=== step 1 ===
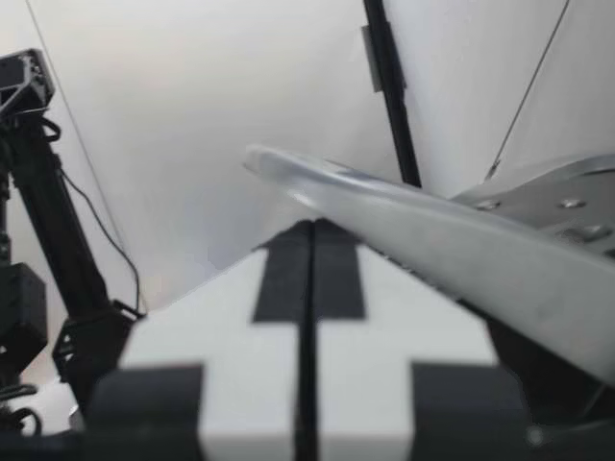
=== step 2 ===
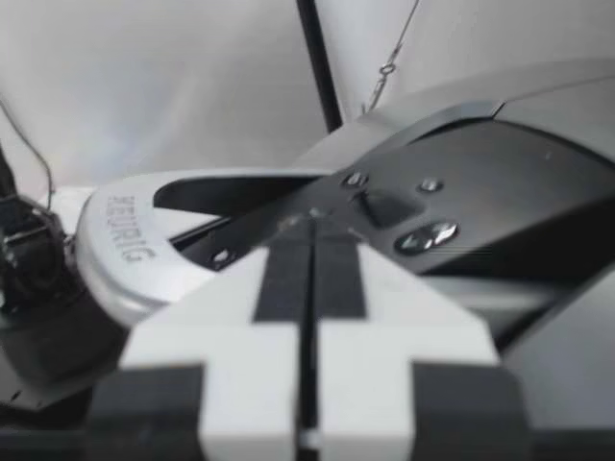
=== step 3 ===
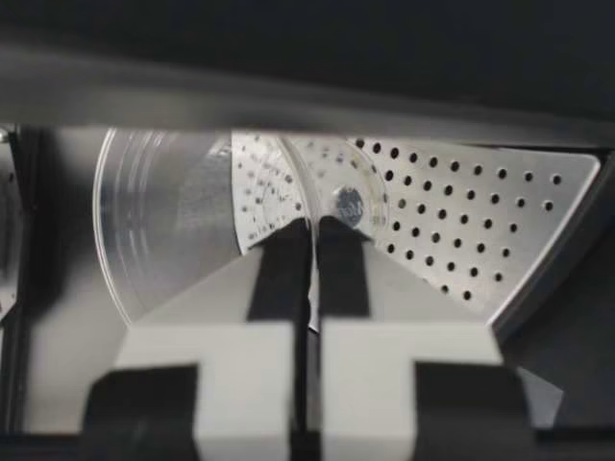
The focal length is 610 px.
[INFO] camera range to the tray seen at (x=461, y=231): 21.2 centimeters
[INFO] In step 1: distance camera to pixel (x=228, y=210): 89.9 centimeters
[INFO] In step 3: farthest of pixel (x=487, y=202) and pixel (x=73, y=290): pixel (x=73, y=290)
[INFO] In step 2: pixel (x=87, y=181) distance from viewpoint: 98.2 centimeters
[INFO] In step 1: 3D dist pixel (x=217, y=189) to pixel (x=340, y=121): 21.3 centimeters
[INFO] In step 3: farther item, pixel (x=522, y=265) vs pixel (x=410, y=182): pixel (x=410, y=182)
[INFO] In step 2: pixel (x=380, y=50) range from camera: 64.8 centimeters
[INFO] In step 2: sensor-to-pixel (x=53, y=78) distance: 87.3 centimeters
